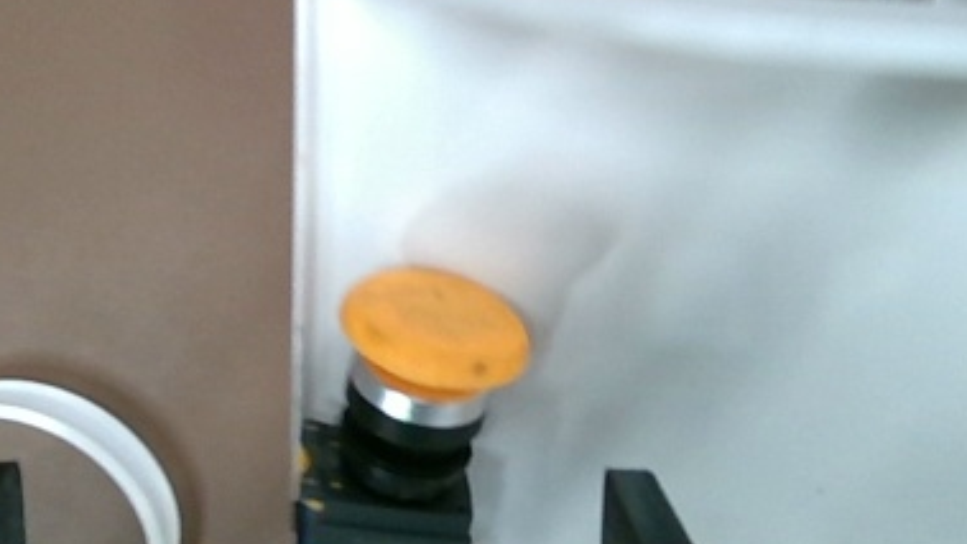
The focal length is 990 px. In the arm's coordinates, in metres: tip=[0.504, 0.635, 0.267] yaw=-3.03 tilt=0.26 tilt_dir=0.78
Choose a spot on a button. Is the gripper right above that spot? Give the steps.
Button: at (409, 476)
Going straight down, the gripper lands at: (370, 378)
Gap right in the image ≈ 0.007 m
Gap up in the image ≈ -0.024 m
Image right, in the arm's axes = (cos(yaw), sin(yaw)) = (cos(-3.03), sin(-3.03)) = (-0.994, -0.111)
Image up, in the arm's axes = (-sin(yaw), cos(yaw)) = (0.111, -0.994)
Move = gap right * image right + gap up * image up = 0.007 * (-0.994, -0.111) + (-0.024) * (0.111, -0.994) = (-0.010, 0.023) m
New position = tip + move = (0.504, 0.635) + (-0.010, 0.023) = (0.494, 0.658) m
Length of the move = sqrt((-0.010)^2 + 0.023^2) = 0.025 m
Lined up (within 0.02 m)? 0.025 >= 0.02, so no
